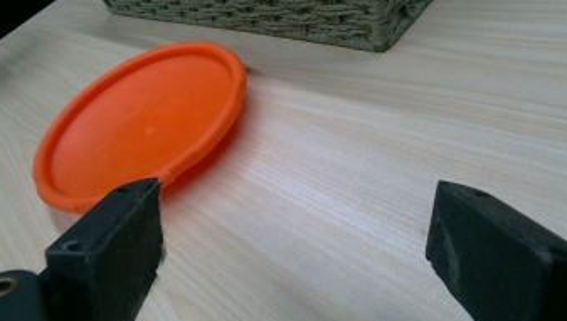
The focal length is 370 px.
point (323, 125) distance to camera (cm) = 20
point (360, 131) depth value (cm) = 19
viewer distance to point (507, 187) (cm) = 15
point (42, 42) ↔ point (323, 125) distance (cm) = 46
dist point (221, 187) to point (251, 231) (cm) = 4
